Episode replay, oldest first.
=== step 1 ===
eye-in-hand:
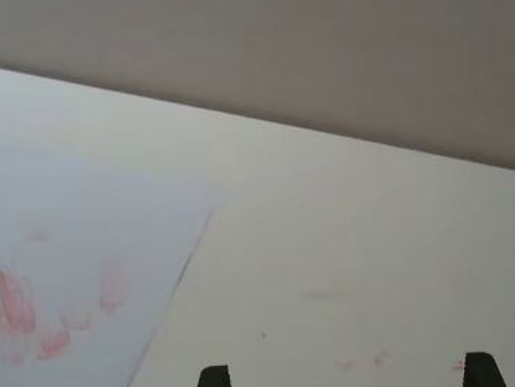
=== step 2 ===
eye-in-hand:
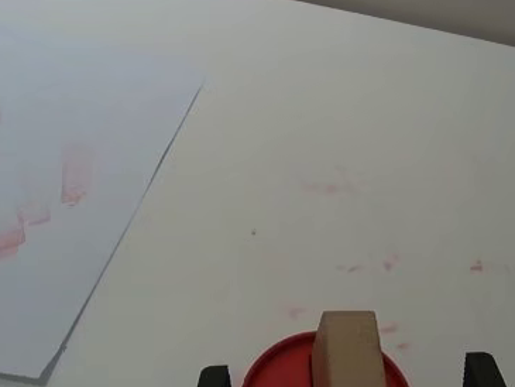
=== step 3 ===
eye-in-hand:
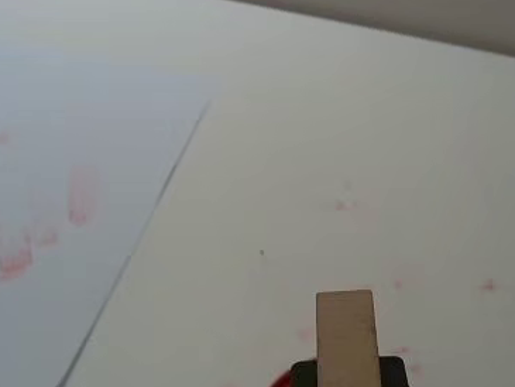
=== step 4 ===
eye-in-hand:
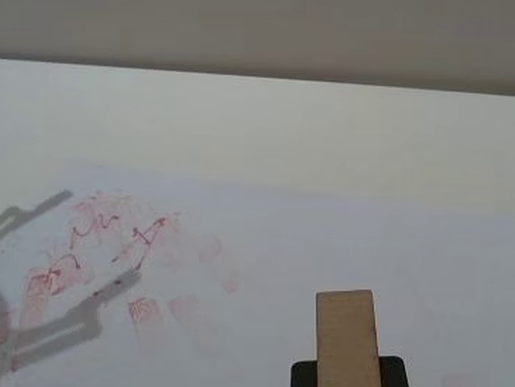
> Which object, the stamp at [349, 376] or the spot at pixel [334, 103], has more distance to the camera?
the spot at pixel [334, 103]
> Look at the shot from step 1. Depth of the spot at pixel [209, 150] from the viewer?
approx. 43.7 cm
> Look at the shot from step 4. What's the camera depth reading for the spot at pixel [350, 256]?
approx. 25.9 cm
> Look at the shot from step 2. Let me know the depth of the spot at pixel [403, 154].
approx. 31.0 cm
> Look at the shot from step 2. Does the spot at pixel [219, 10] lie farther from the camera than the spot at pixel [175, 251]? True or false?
true
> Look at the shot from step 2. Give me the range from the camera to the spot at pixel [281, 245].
approx. 26.8 cm
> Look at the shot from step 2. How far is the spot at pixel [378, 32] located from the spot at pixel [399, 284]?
approx. 20.8 cm
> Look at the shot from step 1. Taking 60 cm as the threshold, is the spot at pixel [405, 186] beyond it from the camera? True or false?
false
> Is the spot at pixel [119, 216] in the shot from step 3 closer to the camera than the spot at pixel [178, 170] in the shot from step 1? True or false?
true
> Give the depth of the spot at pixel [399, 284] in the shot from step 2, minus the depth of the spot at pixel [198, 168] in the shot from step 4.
-6.7 cm
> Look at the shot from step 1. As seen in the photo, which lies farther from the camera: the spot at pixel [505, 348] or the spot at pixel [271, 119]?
the spot at pixel [271, 119]
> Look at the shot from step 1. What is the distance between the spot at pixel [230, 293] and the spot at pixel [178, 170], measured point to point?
approx. 12.0 cm
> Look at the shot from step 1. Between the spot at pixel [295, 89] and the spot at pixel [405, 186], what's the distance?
approx. 13.0 cm
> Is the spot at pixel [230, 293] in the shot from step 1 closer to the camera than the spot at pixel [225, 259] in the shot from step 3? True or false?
false
